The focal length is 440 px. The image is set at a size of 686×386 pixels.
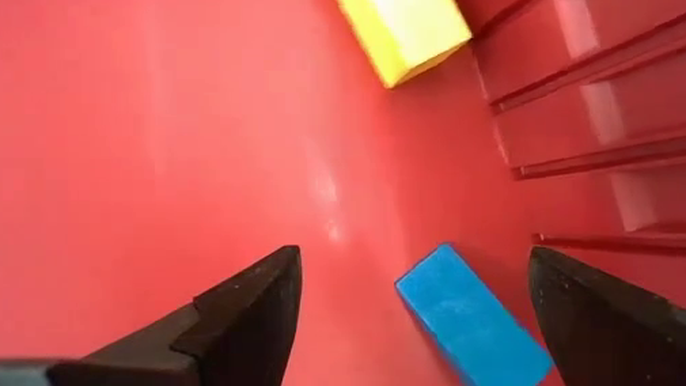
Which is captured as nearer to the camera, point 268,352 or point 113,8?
point 268,352

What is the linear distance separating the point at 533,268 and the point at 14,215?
16.4cm

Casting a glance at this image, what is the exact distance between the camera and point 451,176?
195 mm

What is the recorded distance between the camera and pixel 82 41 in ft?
0.544

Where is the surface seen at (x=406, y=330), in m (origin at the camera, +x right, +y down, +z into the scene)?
(0.027, 0.058, 0.183)

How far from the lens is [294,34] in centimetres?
18.5

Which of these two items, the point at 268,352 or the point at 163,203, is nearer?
the point at 268,352

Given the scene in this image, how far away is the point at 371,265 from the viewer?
18.3cm

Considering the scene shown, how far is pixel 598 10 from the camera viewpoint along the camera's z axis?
137 millimetres

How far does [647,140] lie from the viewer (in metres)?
0.131

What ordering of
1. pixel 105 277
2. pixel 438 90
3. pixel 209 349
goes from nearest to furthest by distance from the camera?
1. pixel 209 349
2. pixel 105 277
3. pixel 438 90

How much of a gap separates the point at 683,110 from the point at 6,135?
21.8cm

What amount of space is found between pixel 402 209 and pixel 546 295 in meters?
0.098

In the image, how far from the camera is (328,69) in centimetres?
18.7

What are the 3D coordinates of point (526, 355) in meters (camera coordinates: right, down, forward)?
(0.073, 0.065, 0.171)

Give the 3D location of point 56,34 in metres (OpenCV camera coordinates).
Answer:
(-0.103, -0.057, 0.164)

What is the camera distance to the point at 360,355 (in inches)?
6.99

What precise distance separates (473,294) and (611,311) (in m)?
0.108

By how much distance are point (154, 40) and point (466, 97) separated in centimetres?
13.3

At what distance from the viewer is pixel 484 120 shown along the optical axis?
20.1cm

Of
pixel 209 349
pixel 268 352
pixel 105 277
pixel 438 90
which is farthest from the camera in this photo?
pixel 438 90

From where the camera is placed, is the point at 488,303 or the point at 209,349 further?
the point at 488,303

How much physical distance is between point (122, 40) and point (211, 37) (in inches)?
1.24
